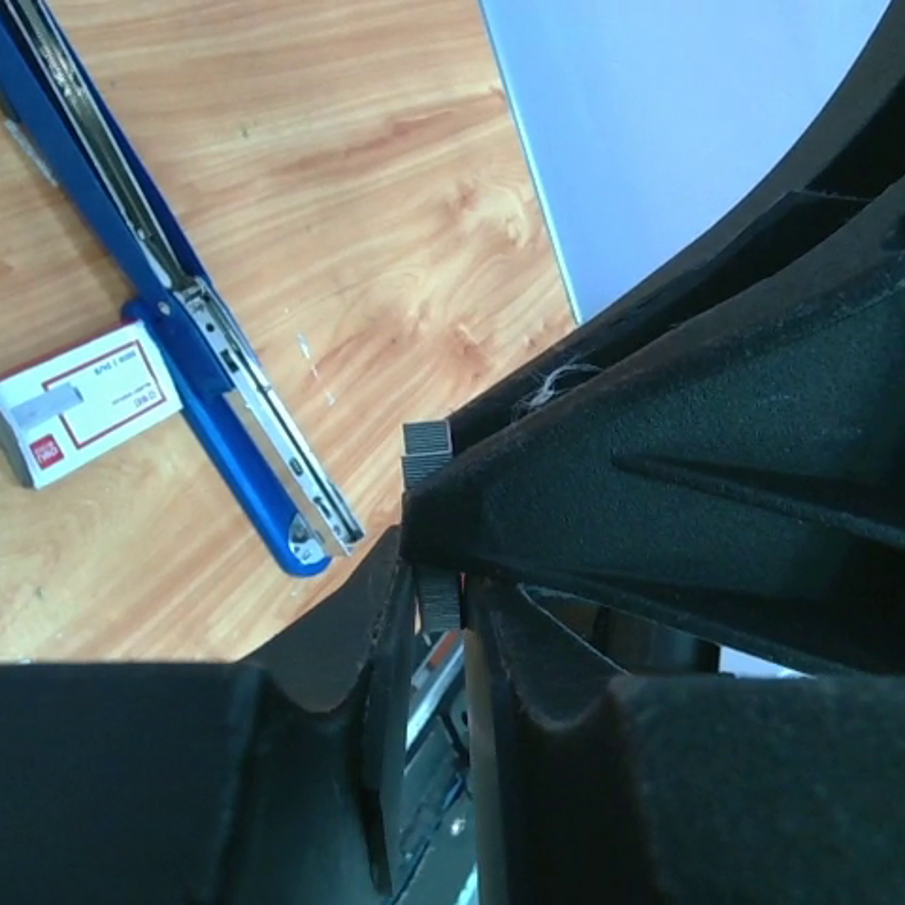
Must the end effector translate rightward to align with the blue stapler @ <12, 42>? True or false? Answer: False.
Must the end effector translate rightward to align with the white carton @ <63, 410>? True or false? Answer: False.
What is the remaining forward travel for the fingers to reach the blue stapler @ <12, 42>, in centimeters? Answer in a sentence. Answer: Looking down the gripper's axis, the fingertips are behind the blue stapler @ <12, 42> by 17.8 centimeters.
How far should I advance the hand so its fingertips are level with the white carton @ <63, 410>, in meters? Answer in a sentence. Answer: The forward distance from the fingertips along the gripper's pointing direction to the white carton @ <63, 410> is 0.098 meters.
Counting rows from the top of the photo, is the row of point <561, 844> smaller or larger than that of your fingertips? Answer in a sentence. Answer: The row number is larger for point <561, 844>.
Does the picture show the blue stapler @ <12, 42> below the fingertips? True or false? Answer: False.
